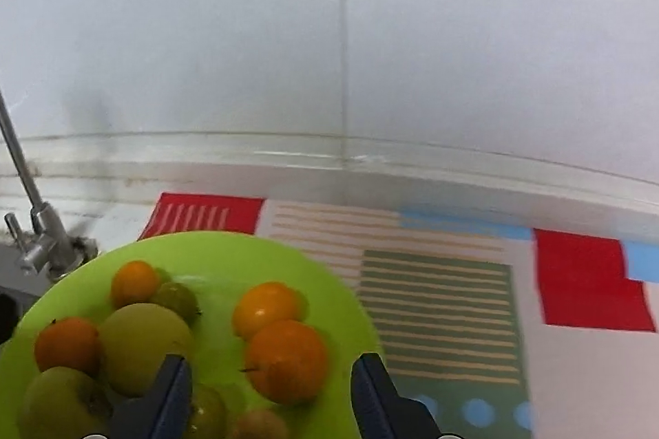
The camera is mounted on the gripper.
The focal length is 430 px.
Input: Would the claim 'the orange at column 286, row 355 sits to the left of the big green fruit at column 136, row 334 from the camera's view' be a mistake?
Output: Yes
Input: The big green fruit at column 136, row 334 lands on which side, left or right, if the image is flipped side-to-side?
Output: Right
